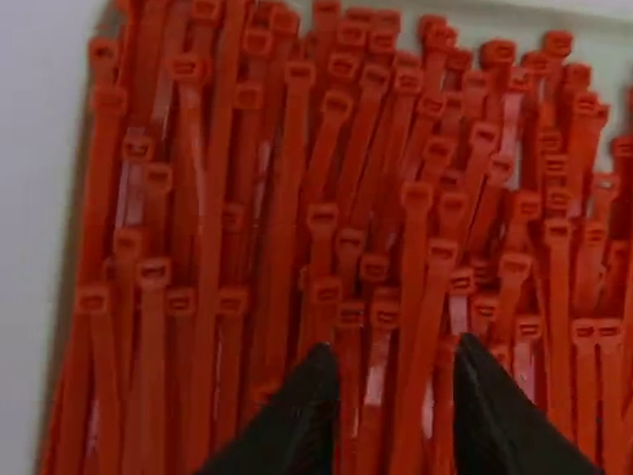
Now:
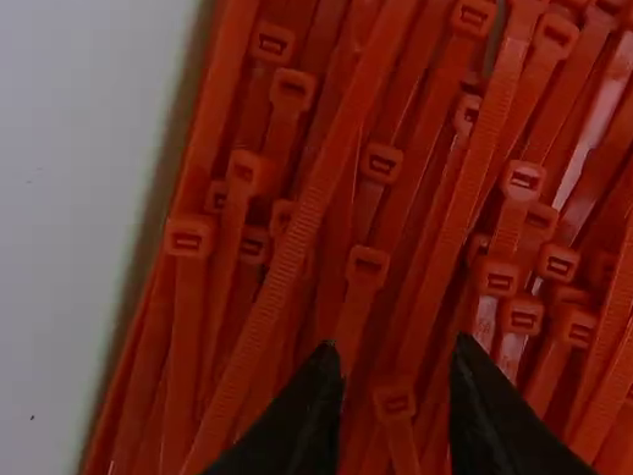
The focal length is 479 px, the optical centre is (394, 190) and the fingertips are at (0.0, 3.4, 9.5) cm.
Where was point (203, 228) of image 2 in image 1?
[103, 291]
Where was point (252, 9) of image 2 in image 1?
[113, 130]
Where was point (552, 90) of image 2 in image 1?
[347, 146]
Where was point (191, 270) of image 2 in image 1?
[100, 324]
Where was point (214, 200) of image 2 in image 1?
[109, 269]
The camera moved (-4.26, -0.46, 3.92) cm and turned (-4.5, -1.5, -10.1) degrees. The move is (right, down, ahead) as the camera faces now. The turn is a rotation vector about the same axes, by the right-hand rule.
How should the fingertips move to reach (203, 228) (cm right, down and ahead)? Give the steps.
Match in image 1: (103, 291)
Lens distortion: small
Without the rotation = (103, 291) rotated by (4.5, 1.5, 10.1) degrees = (113, 201)
Shift in x = 113 − 203 = -90 px
Pixels from centre = 113 − 394 = -281 px
Depth = (focal length × move right − pixels from centre × move ahead) / shift = (479 × (-4.26) − (-281) × 3.92) / (-90) = (-2040.54 − (-1101.52)) / (-90) = -939.02 / (-90) = 10.4 cm
Right of the camera = (x − centre x) × depth / focal length = (203 − 394) × 10.4 / 479 = -4.1 cm
Down from the camera = (y − centre y) × depth / focal length = (228 − 190) × 10.4 / 479 = 0.8 cm
Offset = (right, down, depth) − fingertips = (-4.1, 0.8, 10.4) − (0.0, 3.4, 9.5) = (-4.1, -2.6, 0.9) cm
Between the fingers? no
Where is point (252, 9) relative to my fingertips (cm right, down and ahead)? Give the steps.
Match in image 1: (113, 130)
Lens distortion: small
Without the rotation = (113, 130) rotated by (4.5, 1.5, 10.1) degrees = (143, 45)
Shift in x = 143 − 252 = -109 px
Pixels from centre = 143 − 394 = -251 px
Depth = (focal length × move right − pixels from centre × move ahead) / shift = (479 × (-4.26) − (-251) × 3.92) / (-109) = (-2040.54 − (-983.92)) / (-109) = -1056.62 / (-109) = 9.7 cm
Right of the camera = (x − centre x) × depth / focal length = (252 − 394) × 9.7 / 479 = -2.9 cm
Down from the camera = (y − centre y) × depth / focal length = (9 − 190) × 9.7 / 479 = -3.7 cm
Offset = (right, down, depth) − fingertips = (-2.9, -3.7, 9.7) − (0.0, 3.4, 9.5) = (-2.9, -7.1, 0.2) cm
Between the fingers? no
